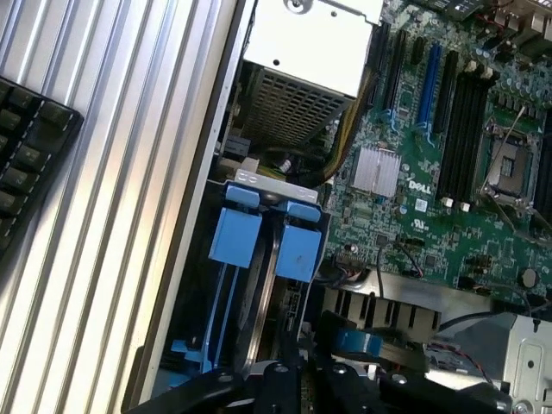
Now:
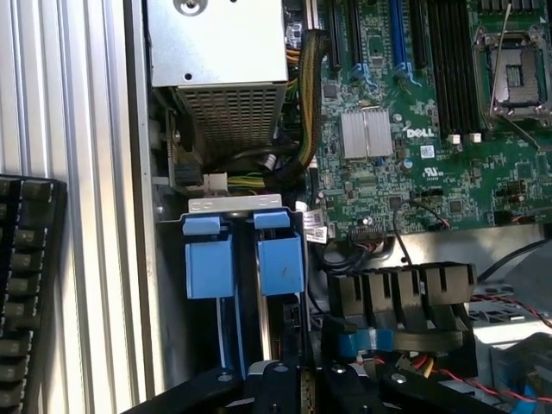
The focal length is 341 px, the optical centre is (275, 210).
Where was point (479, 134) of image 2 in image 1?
[468, 205]
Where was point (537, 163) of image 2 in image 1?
[504, 246]
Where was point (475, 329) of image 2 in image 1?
[429, 369]
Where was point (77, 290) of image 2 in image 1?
[55, 226]
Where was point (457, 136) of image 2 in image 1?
[450, 200]
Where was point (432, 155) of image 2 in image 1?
[424, 210]
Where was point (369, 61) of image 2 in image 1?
[397, 111]
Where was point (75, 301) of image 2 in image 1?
[49, 236]
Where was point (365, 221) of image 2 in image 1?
[352, 248]
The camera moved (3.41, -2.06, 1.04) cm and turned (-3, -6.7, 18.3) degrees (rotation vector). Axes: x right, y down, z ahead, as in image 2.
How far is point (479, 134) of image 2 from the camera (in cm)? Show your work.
Same point in image 1: (468, 205)
Lens distortion: small
Without the rotation = (468, 205) rotated by (3, 6.7, -18.3) degrees = (510, 114)
Shift in x = 510 - 479 = 31 px
Pixels from centre = 510 - 275 = 235 px
Depth = (focal length × move right - pixels from centre × move ahead) / shift = (341 × 3.41 - 235 × 1.04) / 31 = (1162.81 - 244.4) / 31 = 918.41 / 31 = 29.6 cm
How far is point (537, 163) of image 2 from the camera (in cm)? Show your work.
Same point in image 1: (504, 246)
Lens distortion: small
Without the rotation = (504, 246) rotated by (3, 6.7, -18.3) degrees = (564, 144)
Shift in x = 564 - 537 = 27 px
Pixels from centre = 564 - 275 = 289 px
Depth = (focal length × move right - pixels from centre × move ahead) / shift = (341 × 3.41 - 289 × 1.04) / 27 = (1162.81 - 300.56) / 27 = 862.25 / 27 = 31.9 cm
